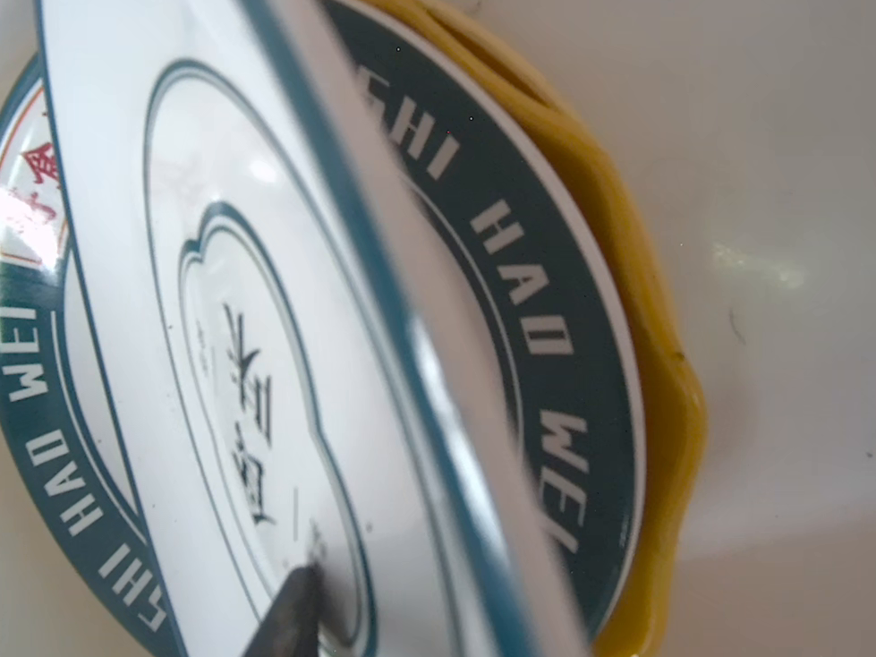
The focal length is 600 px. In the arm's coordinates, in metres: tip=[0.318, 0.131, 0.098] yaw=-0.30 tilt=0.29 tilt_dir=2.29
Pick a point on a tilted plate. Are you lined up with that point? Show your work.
Tilted plate: pixel (148, 150)
Where the gripper would land: (406, 601)
Offset right in the picture ~ -0.057 m
Offset up in the picture ~ 0.060 m
Picture right, in the arm's axes = (cos(yaw), sin(yaw)) = (cos(-0.30), sin(-0.30)) = (0.955, -0.296)
Picture up, in the arm's axes = (-sin(yaw), cos(yaw)) = (0.296, 0.955)
Move = offset right * picture right + offset up * picture up = -0.057 * (0.955, -0.296) + 0.060 * (0.296, 0.955) = (-0.037, 0.074) m
Goal = tip + move = (0.318, 0.131) + (-0.037, 0.074) = (0.281, 0.205) m
Distance to move = sqrt((-0.037)**2 + 0.074**2) = 0.083 m
Lined up (within 0.02 m)? 0.083 >= 0.02, so no
